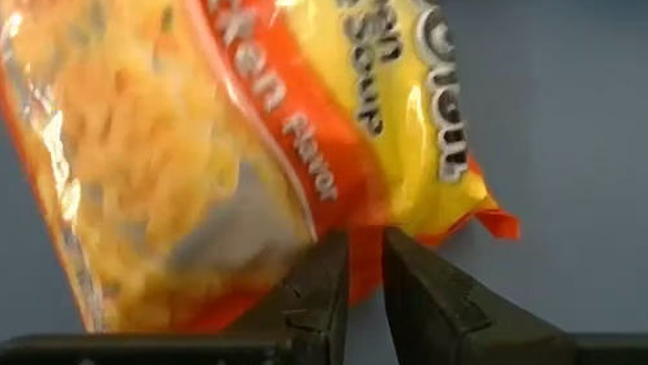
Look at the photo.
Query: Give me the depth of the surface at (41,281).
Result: ~10.5 centimetres
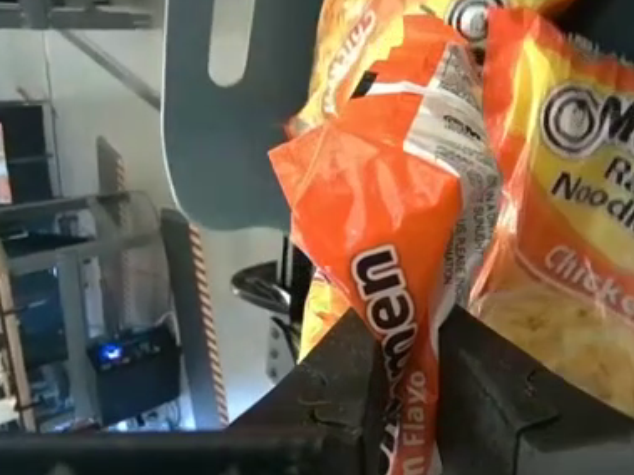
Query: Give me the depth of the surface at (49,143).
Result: ~409.3 centimetres
